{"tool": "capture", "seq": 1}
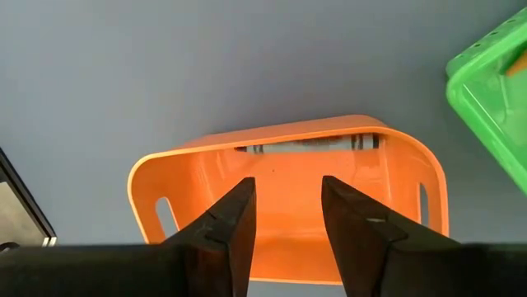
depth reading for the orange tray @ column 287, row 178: 18.3 centimetres.
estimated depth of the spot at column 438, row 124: 14.7 centimetres.
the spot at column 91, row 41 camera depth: 18.6 centimetres.
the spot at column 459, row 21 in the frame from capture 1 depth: 12.8 centimetres.
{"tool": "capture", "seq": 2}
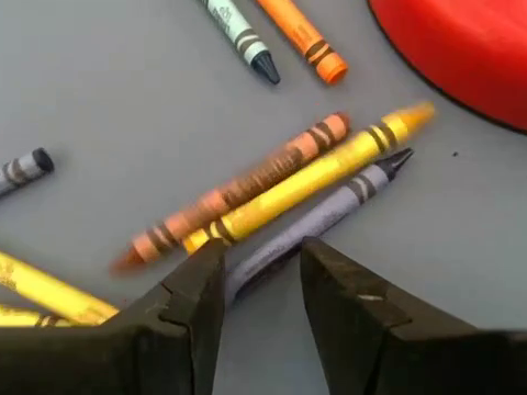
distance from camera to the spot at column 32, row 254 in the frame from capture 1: 3.6 centimetres.
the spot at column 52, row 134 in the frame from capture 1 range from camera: 23.0 centimetres.
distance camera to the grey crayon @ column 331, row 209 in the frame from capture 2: 11.6 centimetres.
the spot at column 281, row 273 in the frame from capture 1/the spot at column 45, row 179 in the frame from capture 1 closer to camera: The spot at column 281, row 273 in the frame from capture 1.
